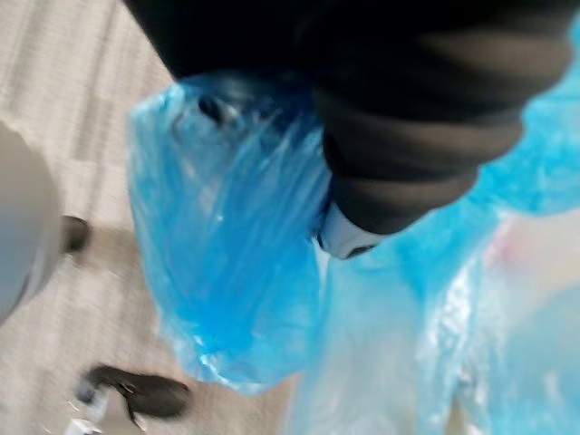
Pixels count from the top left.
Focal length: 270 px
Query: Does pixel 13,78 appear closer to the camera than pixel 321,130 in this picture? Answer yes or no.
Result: No
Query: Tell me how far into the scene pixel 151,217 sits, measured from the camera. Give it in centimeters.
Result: Estimated at 10.4 centimetres.
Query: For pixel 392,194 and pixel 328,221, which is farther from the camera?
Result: pixel 328,221
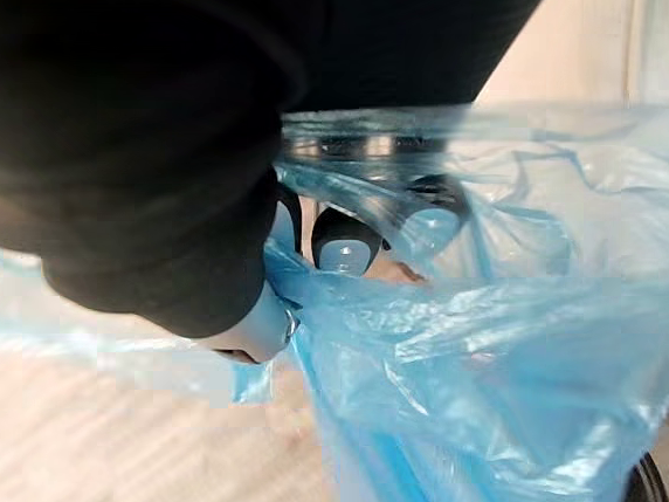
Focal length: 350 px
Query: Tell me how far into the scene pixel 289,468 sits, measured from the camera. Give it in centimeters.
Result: Estimated at 56.7 centimetres.
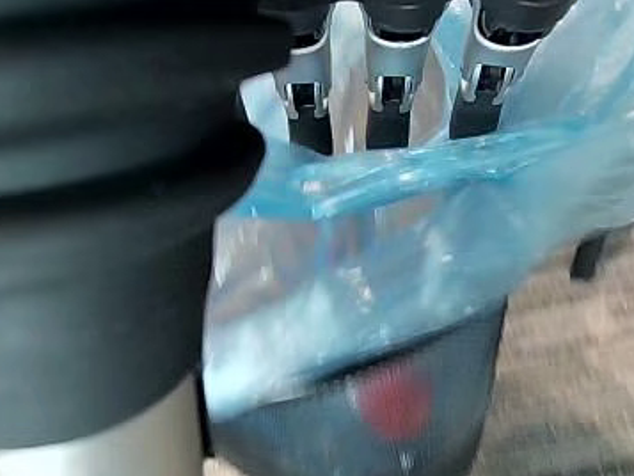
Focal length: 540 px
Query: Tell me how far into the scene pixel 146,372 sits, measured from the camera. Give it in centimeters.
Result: Estimated at 6.8 centimetres.
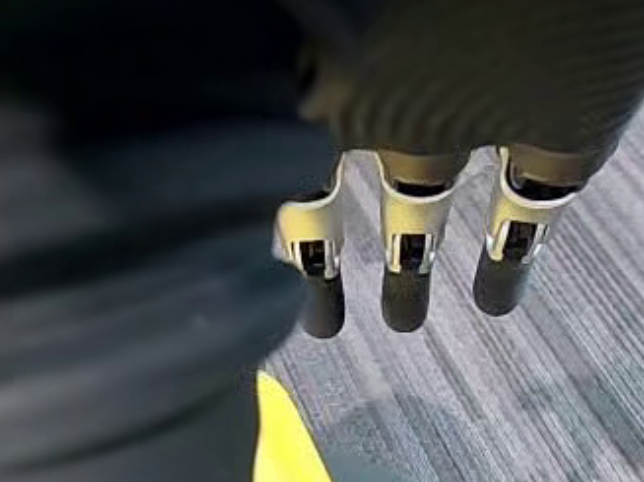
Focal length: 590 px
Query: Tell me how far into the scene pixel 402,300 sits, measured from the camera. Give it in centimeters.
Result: Estimated at 17.4 centimetres.
